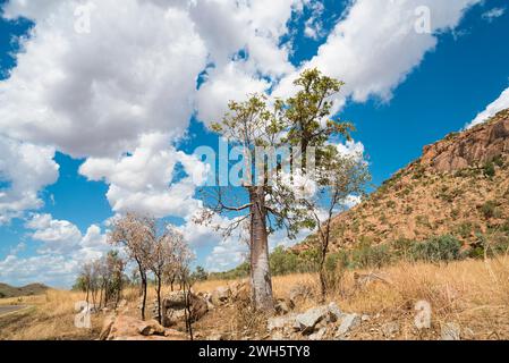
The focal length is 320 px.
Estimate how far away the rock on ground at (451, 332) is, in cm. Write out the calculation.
Edges: (440, 331), (460, 331)
Physical span ≈ 26.0 cm
Span in the image = 460 - 440 = 20 px
Distance from the camera = focal length * physical span / span in the image = 320 * 26.0 / 20 = 416.0 cm
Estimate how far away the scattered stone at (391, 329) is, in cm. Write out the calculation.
Edges: (381, 329), (399, 329)
Physical span ≈ 27.1 cm
Span in the image = 399 - 381 = 18 px
Distance from the camera = focal length * physical span / span in the image = 320 * 27.1 / 18 = 481.8 cm
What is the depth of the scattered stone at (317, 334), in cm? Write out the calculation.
Edges: (308, 339), (326, 328)
Physical span ≈ 37.2 cm
Span in the image = sqrt((326 - 308)^2 + (339 - 328)^2) = 21 px
Distance from the camera = focal length * physical span / span in the image = 320 * 37.2 / 21 = 566.9 cm
